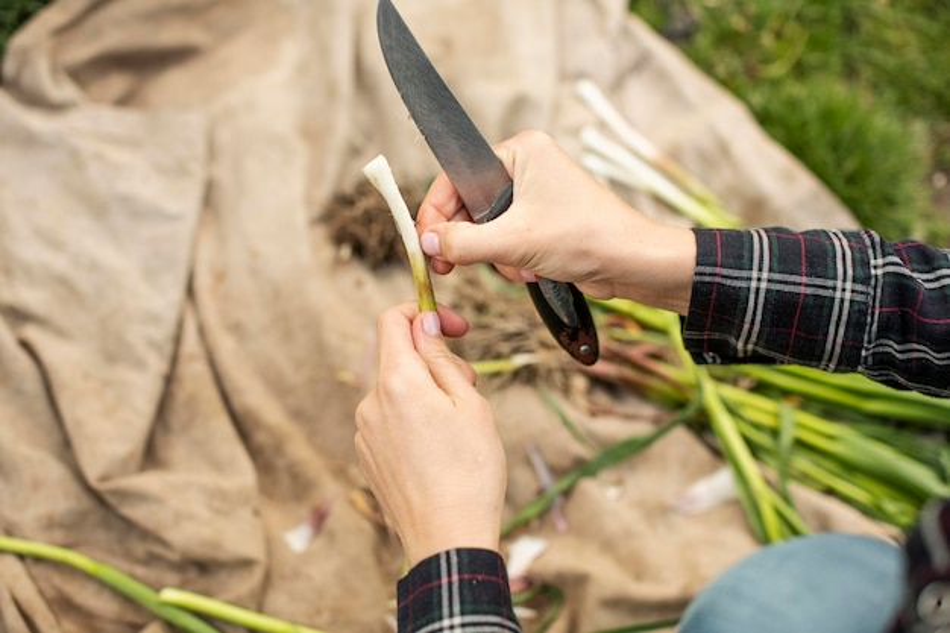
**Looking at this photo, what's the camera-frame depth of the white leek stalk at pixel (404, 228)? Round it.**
79 cm

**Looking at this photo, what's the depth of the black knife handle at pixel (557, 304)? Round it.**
80 cm

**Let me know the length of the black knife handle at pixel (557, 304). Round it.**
11 cm

